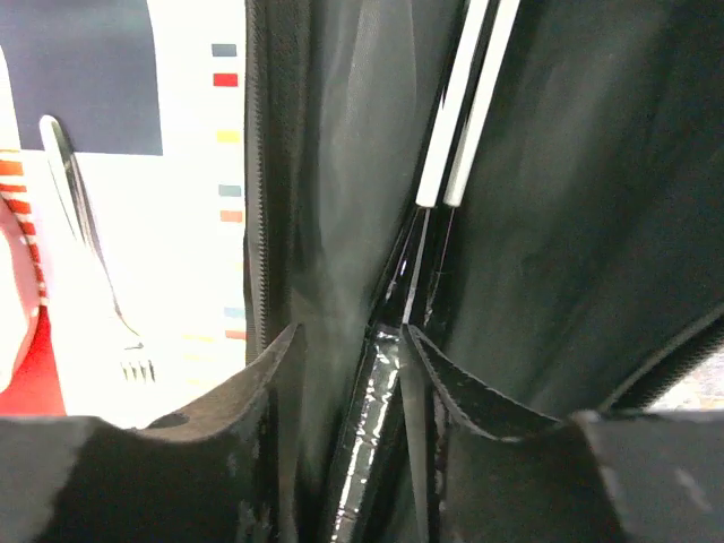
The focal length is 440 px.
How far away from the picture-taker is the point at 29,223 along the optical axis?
10.58 inches

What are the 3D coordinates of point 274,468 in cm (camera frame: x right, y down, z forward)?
(-1.7, 4.0, 8.9)

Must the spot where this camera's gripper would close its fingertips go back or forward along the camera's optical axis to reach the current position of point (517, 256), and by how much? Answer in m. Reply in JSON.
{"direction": "forward", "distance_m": 0.062}

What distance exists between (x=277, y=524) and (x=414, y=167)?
0.15 metres

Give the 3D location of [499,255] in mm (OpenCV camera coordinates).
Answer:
(67, -8, 213)

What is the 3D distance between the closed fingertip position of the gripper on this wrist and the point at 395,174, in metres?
0.09

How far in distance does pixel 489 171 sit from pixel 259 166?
109mm

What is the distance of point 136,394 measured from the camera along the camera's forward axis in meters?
0.29

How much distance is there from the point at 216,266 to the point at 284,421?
0.17 meters

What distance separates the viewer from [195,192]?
246 mm

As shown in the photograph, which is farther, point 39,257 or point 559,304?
point 39,257

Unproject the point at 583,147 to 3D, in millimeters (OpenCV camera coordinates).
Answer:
(99, -55, 194)

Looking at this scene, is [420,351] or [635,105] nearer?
[420,351]

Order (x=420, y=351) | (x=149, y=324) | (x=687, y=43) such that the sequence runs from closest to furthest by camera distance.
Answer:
(x=420, y=351) → (x=687, y=43) → (x=149, y=324)

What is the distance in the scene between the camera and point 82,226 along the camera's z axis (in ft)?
0.86

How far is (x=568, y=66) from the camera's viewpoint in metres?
0.19

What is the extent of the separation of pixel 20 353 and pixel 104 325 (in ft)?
0.19

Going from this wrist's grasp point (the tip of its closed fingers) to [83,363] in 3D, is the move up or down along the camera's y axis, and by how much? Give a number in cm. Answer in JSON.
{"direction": "down", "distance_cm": 3.9}

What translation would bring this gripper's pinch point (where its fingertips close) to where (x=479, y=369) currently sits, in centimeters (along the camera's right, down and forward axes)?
(6.3, 2.9, 7.7)

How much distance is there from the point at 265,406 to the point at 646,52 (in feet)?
0.67

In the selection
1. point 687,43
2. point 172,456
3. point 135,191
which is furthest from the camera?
point 135,191

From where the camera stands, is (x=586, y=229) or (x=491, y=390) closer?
(x=491, y=390)

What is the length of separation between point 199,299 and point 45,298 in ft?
0.35

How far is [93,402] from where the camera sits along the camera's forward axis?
0.30m

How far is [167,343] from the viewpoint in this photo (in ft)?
0.90

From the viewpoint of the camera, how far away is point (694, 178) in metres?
0.18

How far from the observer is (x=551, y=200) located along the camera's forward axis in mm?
203
